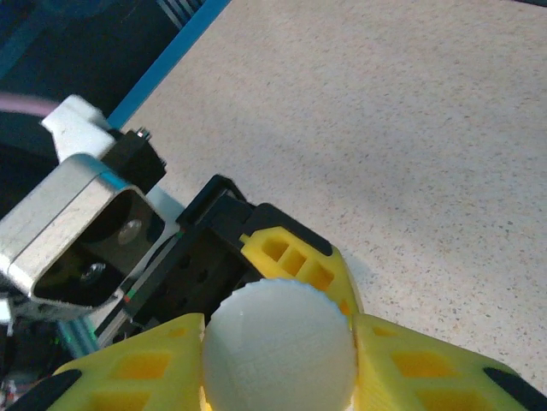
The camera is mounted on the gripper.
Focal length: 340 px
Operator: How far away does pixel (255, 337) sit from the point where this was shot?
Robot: Around 83 millimetres.
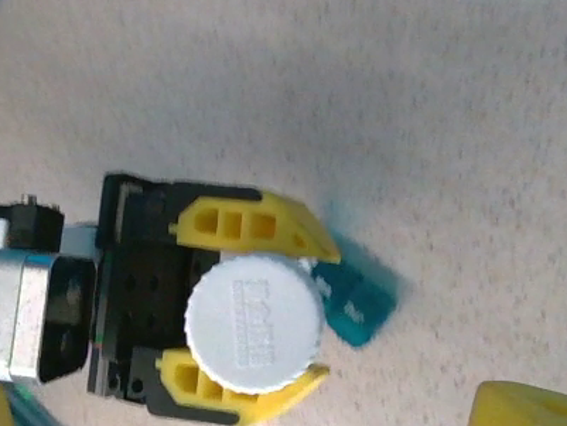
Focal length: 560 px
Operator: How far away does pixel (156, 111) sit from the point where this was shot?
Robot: Around 500 millimetres.
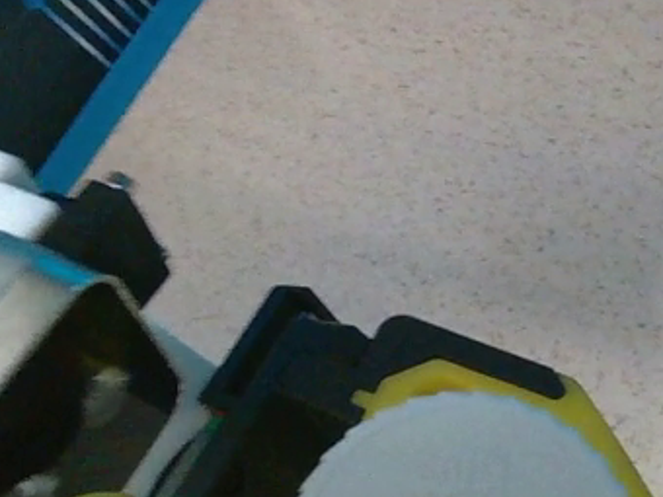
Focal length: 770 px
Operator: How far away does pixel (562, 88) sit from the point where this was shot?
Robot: Around 483 millimetres.
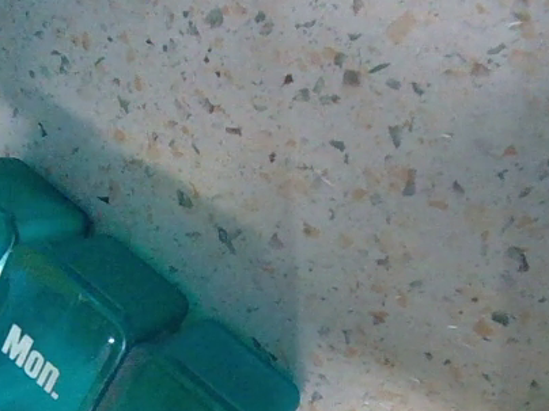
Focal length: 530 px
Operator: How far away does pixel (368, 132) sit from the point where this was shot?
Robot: Around 94 millimetres.
